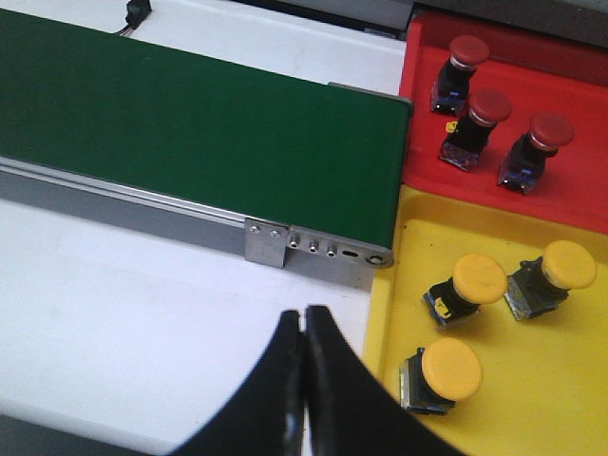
offset fingertips→the yellow tray at (541, 399), gripper frame, all three axes
(Unit: mm) Use a full sentence.
Answer:
For the jaws to reach the yellow tray at (541, 399), they need to travel 179 mm right, 186 mm down and 192 mm forward.
From where this photo was taken, how far away is the yellow button at (452, 370) in mm? Use a full sentence.
Answer:
The yellow button at (452, 370) has a depth from the camera of 291 mm.
Where along the depth axis is the red button at (467, 47), counting from the camera in mm? Use a full sentence.
Answer:
The scene depth at the red button at (467, 47) is 450 mm.
Say the move that gets the fingers lined up with the red button at (467, 47). (Unit: mm) Use a full sentence.
Answer:
Aiming the tool tip at the red button at (467, 47) without moving forward requires 153 mm right and 64 mm up.
The yellow button at (452, 370), left of the hand or right of it? Use a full sentence.
Answer:
Horizontally, the yellow button at (452, 370) is offset from the gripper to the right.
